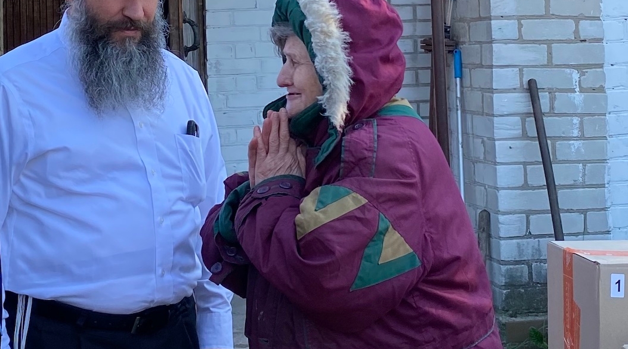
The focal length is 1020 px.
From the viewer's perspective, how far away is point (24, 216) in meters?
2.39

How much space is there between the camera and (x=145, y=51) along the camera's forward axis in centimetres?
251

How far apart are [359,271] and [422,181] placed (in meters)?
0.26

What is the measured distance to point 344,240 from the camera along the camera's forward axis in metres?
1.94

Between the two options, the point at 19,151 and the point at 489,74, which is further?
the point at 489,74

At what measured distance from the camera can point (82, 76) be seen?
8.02ft

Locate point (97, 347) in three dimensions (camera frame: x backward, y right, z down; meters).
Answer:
(-2.34, -0.50, 0.40)

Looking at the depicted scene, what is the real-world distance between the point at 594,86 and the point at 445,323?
3.62 meters

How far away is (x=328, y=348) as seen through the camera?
2.11 m

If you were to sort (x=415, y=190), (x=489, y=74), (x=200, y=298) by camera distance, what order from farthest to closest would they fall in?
(x=489, y=74)
(x=200, y=298)
(x=415, y=190)

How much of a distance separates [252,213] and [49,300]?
1.91ft

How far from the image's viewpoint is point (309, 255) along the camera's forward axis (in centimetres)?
195

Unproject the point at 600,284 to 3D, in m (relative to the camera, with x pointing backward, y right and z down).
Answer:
(-2.18, 0.61, 0.23)

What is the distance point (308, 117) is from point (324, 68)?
0.14 m

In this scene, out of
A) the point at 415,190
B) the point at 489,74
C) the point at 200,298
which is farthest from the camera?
the point at 489,74

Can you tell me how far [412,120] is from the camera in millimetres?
2200

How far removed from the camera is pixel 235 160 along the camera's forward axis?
5752 millimetres

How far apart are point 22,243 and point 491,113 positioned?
3.45 metres

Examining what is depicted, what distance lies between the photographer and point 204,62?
5.69m

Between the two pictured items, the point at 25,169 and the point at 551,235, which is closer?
the point at 25,169

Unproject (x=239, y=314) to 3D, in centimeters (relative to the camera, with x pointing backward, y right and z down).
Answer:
(-540, -39, 74)

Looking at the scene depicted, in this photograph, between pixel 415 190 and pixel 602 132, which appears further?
pixel 602 132

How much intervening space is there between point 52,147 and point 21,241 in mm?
232
